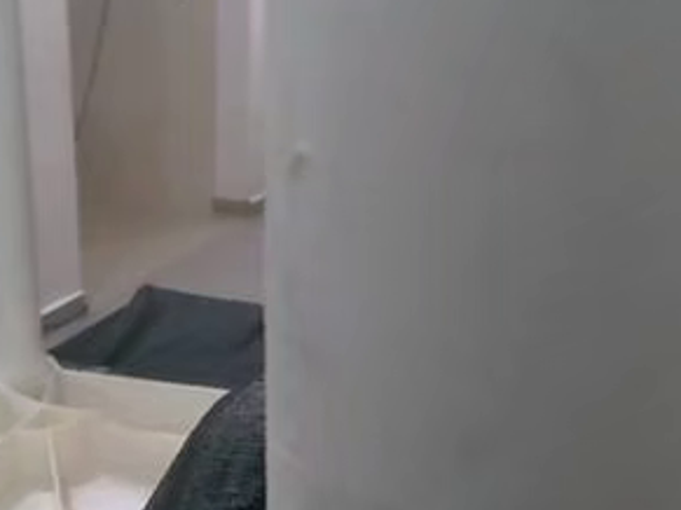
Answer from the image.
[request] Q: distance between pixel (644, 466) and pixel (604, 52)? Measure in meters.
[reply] 0.025 m
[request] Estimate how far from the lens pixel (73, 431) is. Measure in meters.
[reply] 0.625 m
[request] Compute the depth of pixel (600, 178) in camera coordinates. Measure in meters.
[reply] 0.053 m
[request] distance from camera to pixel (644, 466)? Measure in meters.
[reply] 0.057 m
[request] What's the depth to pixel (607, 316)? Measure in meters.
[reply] 0.055 m
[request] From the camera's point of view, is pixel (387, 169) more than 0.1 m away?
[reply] nope
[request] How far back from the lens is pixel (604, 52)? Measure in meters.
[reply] 0.052 m
